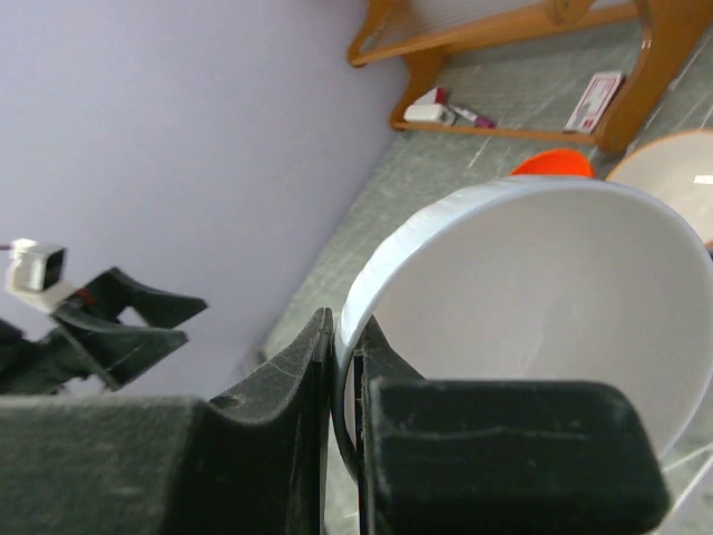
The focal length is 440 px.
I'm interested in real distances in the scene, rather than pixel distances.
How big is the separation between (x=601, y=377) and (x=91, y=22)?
82.1cm

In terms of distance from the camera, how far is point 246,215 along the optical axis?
2.760 ft

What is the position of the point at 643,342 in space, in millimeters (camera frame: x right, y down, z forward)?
(97, 27, 152)

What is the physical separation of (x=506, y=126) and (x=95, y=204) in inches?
26.71

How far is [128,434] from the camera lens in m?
0.031

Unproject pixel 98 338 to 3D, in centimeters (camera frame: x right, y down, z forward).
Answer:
(-26.2, 7.3, 42.7)

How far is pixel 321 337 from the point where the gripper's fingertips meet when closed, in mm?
38

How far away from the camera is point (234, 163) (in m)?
0.800

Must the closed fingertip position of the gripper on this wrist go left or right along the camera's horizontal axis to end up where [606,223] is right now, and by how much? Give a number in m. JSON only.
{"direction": "right", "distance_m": 0.078}

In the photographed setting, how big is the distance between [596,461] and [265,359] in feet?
2.884

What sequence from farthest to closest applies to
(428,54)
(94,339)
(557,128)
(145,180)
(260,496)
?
(428,54) > (145,180) > (557,128) > (94,339) > (260,496)

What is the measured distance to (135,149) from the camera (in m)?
0.737

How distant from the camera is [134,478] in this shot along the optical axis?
0.030 m

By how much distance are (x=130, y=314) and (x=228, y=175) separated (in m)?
0.344

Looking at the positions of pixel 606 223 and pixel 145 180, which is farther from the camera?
pixel 145 180

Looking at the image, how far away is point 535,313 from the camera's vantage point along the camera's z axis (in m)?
0.167

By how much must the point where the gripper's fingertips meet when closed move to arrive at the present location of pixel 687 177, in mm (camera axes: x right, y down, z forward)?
(261, -86, 195)

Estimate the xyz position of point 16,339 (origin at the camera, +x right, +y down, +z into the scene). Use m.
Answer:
(-0.356, 0.077, 0.442)

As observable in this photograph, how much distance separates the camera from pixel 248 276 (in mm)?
884

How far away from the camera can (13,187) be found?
693 mm

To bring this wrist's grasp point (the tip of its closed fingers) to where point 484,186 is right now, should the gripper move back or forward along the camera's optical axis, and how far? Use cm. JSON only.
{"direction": "back", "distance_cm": 3.0}

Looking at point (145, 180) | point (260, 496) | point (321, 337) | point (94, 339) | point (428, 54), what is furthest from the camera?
point (428, 54)

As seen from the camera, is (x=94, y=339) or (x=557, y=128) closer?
(x=94, y=339)

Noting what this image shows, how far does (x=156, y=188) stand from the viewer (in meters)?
0.769

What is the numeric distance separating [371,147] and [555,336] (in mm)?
759

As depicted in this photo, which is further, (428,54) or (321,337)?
(428,54)

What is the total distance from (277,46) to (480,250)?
73.9cm
